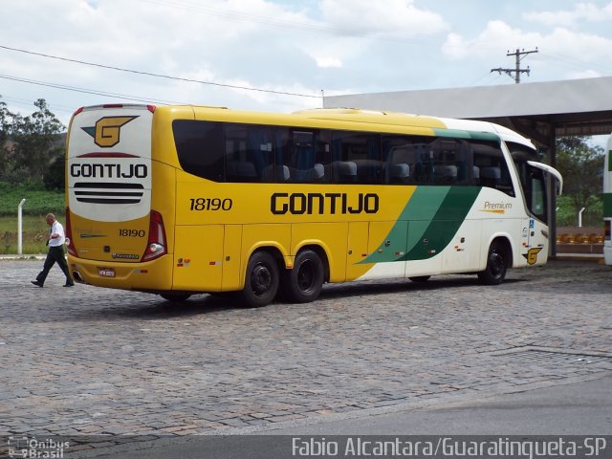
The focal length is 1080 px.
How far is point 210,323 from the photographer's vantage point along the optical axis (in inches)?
631

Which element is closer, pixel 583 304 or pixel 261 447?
pixel 261 447

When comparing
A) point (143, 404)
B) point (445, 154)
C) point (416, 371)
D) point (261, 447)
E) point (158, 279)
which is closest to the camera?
point (261, 447)

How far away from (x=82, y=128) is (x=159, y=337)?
4.37 metres

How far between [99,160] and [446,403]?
899cm

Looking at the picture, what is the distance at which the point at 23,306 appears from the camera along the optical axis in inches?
728

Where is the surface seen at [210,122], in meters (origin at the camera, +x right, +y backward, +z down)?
(-1.50, -17.02, -1.69)

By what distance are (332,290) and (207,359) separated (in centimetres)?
958

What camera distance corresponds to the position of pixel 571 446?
756 centimetres

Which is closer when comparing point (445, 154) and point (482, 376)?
point (482, 376)

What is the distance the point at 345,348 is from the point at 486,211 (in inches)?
393

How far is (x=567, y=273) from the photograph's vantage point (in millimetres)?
26062

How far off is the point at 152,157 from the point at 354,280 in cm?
510

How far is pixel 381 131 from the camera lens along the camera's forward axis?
65.9 ft

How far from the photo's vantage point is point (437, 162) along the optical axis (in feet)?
69.5

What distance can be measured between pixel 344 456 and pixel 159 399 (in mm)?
2945

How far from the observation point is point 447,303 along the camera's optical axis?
18656 mm

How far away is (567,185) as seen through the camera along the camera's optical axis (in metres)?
62.8

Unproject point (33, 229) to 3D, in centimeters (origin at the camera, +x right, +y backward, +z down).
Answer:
(-1290, -5103, -2)

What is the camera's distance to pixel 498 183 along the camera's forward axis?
74.7ft

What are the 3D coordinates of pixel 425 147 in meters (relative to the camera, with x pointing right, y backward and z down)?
(2.32, -20.94, -1.59)

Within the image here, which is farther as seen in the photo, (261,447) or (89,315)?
(89,315)

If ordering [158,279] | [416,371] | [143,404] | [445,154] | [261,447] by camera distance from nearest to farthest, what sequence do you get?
1. [261,447]
2. [143,404]
3. [416,371]
4. [158,279]
5. [445,154]
